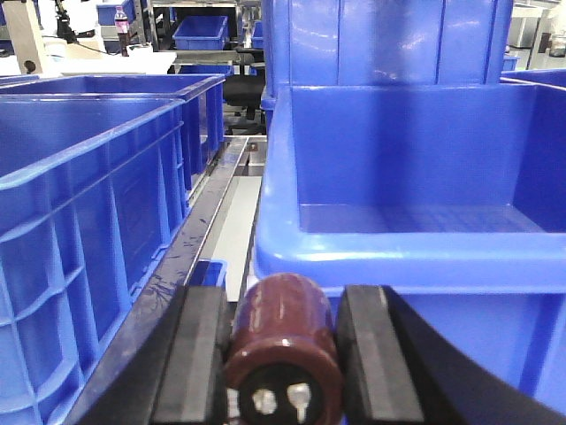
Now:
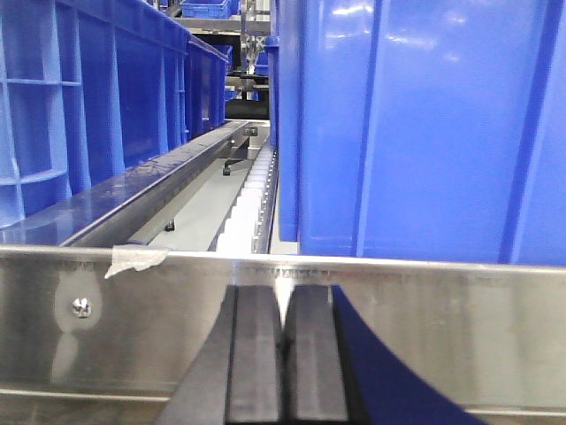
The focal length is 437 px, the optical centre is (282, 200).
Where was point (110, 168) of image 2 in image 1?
[116, 303]
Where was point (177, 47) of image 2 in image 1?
[173, 127]
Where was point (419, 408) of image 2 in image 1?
on the gripper
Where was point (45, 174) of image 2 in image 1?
[58, 378]
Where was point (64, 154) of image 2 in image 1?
[73, 343]
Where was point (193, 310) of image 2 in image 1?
out of view
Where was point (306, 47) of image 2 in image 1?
hidden
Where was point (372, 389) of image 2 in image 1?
on the gripper
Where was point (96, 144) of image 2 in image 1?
[102, 296]
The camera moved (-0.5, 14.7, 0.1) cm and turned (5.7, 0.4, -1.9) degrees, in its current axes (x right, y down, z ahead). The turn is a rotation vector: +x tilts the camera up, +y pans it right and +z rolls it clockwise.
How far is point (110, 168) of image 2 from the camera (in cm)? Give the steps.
Match in image 1: (116, 303)
Lens distortion: small
Corrected for the turn = (116, 303) rotated by (-5.7, -0.4, 1.9) degrees = (104, 345)
Disparity in y = 345 − 168 = 177 px
Pixels from centre = 345 − 200 = 145 px
Depth = (focal length × move down − pixels from centre × move ahead) / disparity = (437 × 14.7 − 145 × 0.1) / 177 = (6423.9 − 14.5) / 177 = 6409.4 / 177 = 36.2 cm
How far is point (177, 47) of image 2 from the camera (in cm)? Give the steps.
Match in image 1: (173, 127)
Lens distortion: small
Corrected for the turn = (173, 127) rotated by (-5.7, -0.4, 1.9) degrees = (173, 167)
Disparity in y = 167 − 47 = 120 px
Pixels from centre = 167 − 200 = -33 px
Depth = (focal length × move down − pixels from centre × move ahead) / disparity = (437 × 14.7 − (-33) × 0.1) / 120 = (6423.9 − (-3.3)) / 120 = 6427.2 / 120 = 53.6 cm
